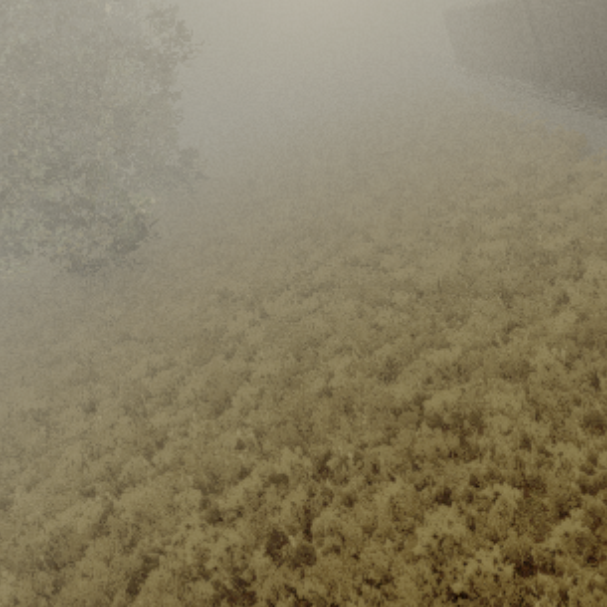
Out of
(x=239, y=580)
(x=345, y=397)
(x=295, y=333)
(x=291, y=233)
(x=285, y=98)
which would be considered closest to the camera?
(x=239, y=580)

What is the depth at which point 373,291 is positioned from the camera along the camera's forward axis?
1489 cm

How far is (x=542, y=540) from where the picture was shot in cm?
796

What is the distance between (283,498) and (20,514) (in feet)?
16.1

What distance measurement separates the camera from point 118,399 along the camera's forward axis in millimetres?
16011

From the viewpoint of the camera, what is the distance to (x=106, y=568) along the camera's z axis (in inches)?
392

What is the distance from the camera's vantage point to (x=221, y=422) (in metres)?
12.5

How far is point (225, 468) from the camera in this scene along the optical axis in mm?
11303

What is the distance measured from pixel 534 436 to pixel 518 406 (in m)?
0.49

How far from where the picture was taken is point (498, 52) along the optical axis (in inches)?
1124

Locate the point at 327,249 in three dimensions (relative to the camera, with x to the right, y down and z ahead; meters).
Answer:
(0.82, -1.74, 19.69)

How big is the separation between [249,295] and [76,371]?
453 centimetres

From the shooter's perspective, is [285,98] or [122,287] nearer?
[122,287]

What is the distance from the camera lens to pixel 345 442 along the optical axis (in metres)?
10.7

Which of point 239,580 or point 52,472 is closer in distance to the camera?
point 239,580

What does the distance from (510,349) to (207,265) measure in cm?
1444

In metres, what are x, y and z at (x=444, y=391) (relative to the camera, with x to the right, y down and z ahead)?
(2.27, 1.31, 10.17)

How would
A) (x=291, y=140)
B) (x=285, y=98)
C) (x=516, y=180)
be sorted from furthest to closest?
1. (x=285, y=98)
2. (x=291, y=140)
3. (x=516, y=180)

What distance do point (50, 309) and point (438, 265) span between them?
587 inches

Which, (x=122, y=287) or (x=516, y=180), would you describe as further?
(x=122, y=287)

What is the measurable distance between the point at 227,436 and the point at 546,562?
21.3 ft
